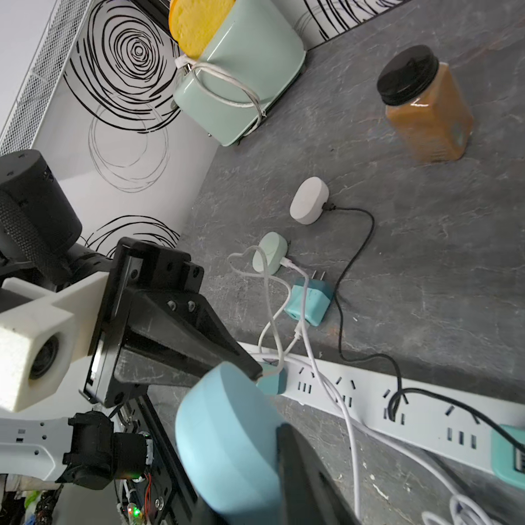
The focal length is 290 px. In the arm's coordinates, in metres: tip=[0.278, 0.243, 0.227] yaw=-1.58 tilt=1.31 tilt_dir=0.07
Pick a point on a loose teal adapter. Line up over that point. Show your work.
Loose teal adapter: at (317, 306)
Where the gripper would land: (222, 428)
Error right in the image: about 0.063 m
Error up in the image: about 0.183 m
Image right, in the arm's axes = (cos(yaw), sin(yaw)) = (cos(-1.58), sin(-1.58)) = (-0.009, -1.000)
Image up, in the arm's axes = (-sin(yaw), cos(yaw)) = (1.000, -0.009)
Move = error right * image right + error up * image up = 0.063 * (-0.009, -1.000) + 0.183 * (1.000, -0.009) = (0.182, -0.065) m
Target = tip + move = (0.278, 0.243) + (0.182, -0.065) = (0.460, 0.178) m
Length of the move = sqrt(0.182^2 + (-0.065)^2) = 0.193 m
Lined up to begin with (within 0.02 m)? 0.193 >= 0.02, so no
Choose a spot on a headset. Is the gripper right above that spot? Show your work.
Headset: at (228, 445)
Where the gripper would land: (222, 428)
Error right in the image: about 0.007 m
Error up in the image: about -0.012 m
Image right, in the arm's axes = (cos(yaw), sin(yaw)) = (cos(-1.58), sin(-1.58)) = (-0.009, -1.000)
Image up, in the arm's axes = (-sin(yaw), cos(yaw)) = (1.000, -0.009)
Move = error right * image right + error up * image up = 0.007 * (-0.009, -1.000) + (-0.012) * (1.000, -0.009) = (-0.012, -0.007) m
Target = tip + move = (0.278, 0.243) + (-0.012, -0.007) = (0.266, 0.236) m
Length of the move = sqrt((-0.012)^2 + (-0.007)^2) = 0.014 m
Lined up (within 0.02 m)? 0.014 < 0.02, so yes
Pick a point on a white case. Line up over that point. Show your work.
White case: at (309, 207)
Where the gripper would land: (222, 428)
Error right in the image: about 0.087 m
Error up in the image: about 0.330 m
Image right, in the arm's axes = (cos(yaw), sin(yaw)) = (cos(-1.58), sin(-1.58)) = (-0.009, -1.000)
Image up, in the arm's axes = (-sin(yaw), cos(yaw)) = (1.000, -0.009)
Move = error right * image right + error up * image up = 0.087 * (-0.009, -1.000) + 0.330 * (1.000, -0.009) = (0.329, -0.090) m
Target = tip + move = (0.278, 0.243) + (0.329, -0.090) = (0.607, 0.153) m
Length of the move = sqrt(0.329^2 + (-0.090)^2) = 0.341 m
Lined up to begin with (within 0.02 m)? 0.341 >= 0.02, so no
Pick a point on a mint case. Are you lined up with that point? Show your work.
Mint case: at (271, 250)
Where the gripper would land: (222, 428)
Error right in the image: about 0.022 m
Error up in the image: about 0.290 m
Image right, in the arm's axes = (cos(yaw), sin(yaw)) = (cos(-1.58), sin(-1.58)) = (-0.009, -1.000)
Image up, in the arm's axes = (-sin(yaw), cos(yaw)) = (1.000, -0.009)
Move = error right * image right + error up * image up = 0.022 * (-0.009, -1.000) + 0.290 * (1.000, -0.009) = (0.290, -0.025) m
Target = tip + move = (0.278, 0.243) + (0.290, -0.025) = (0.568, 0.218) m
Length of the move = sqrt(0.290^2 + (-0.025)^2) = 0.291 m
Lined up (within 0.02 m)? 0.291 >= 0.02, so no
